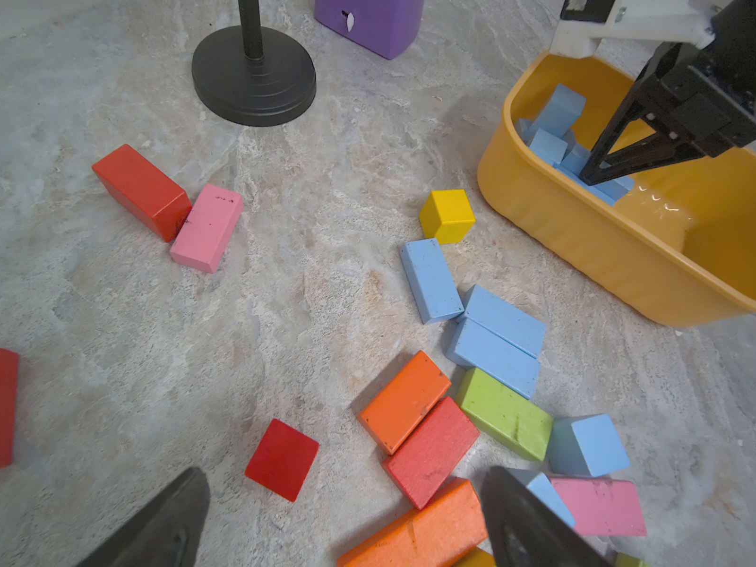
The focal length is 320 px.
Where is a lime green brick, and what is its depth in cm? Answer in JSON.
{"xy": [497, 408], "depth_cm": 20.2}
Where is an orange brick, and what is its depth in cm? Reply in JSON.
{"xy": [396, 410], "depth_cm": 19.2}
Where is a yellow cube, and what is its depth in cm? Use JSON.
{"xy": [446, 215], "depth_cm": 23.6}
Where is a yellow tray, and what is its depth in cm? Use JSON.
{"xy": [698, 249], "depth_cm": 28.7}
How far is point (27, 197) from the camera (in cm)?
22.3
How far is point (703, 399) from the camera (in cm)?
24.3
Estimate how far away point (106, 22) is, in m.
0.296
